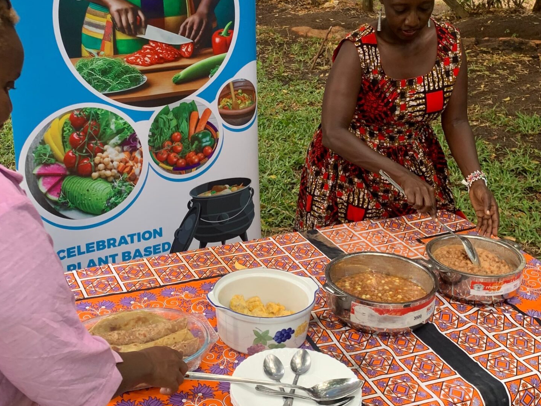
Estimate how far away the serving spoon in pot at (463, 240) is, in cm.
200.8
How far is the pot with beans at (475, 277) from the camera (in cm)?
191.9
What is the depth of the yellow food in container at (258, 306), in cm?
172.0
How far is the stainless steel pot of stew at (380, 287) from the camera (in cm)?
179.7
